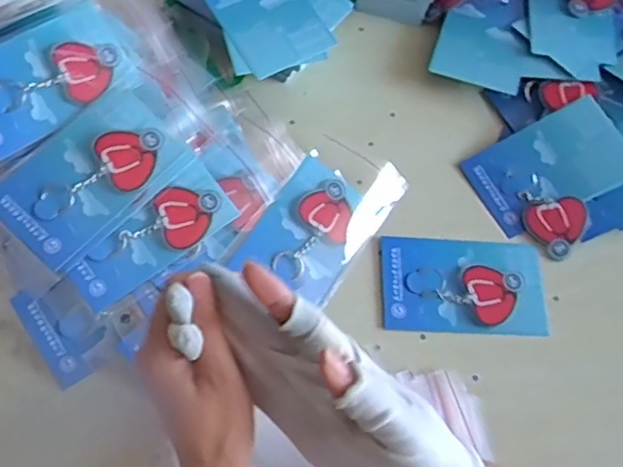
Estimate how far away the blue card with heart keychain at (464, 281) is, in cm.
49.7
